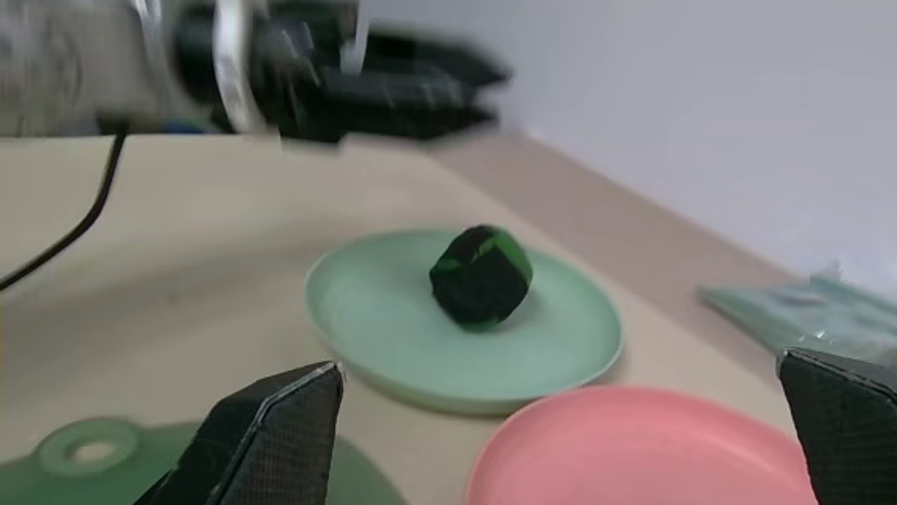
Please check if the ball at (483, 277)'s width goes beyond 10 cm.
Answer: No.
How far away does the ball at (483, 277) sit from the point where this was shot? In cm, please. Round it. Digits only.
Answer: 37
